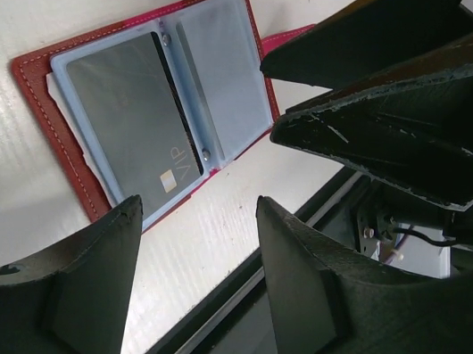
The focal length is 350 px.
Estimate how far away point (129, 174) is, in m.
0.176
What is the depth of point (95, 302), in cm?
8.9
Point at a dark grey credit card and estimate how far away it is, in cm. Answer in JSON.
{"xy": [123, 82], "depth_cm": 17.0}
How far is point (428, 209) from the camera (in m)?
0.388
